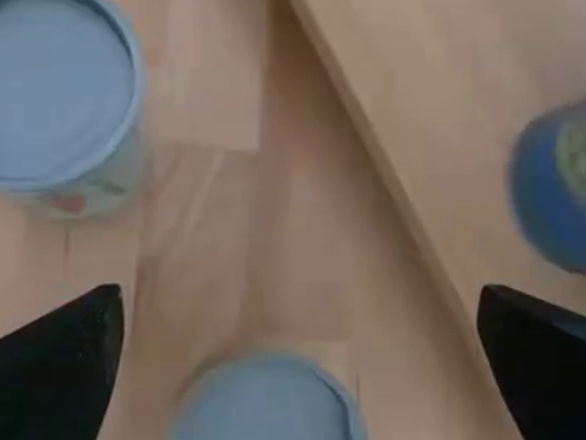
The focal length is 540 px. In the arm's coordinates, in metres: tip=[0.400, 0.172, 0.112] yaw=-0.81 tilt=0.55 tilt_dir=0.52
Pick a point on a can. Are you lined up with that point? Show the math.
Can: pixel (20, 65)
Where the gripper would land: (243, 305)
Error right in the image ~ -0.073 m
Error up in the image ~ 0.065 m
Image right, in the arm's axes = (cos(yaw), sin(yaw)) = (cos(-0.81), sin(-0.81)) = (0.689, -0.724)
Image up, in the arm's axes = (-sin(yaw), cos(yaw)) = (0.724, 0.689)
Move = error right * image right + error up * image up = -0.073 * (0.689, -0.724) + 0.065 * (0.724, 0.689) = (-0.003, 0.098) m
Target = tip + move = (0.400, 0.172) + (-0.003, 0.098) = (0.397, 0.270) m
Length of the move = sqrt((-0.003)**2 + 0.098**2) = 0.098 m
Lined up (within 0.02 m)? 0.098 >= 0.02, so no
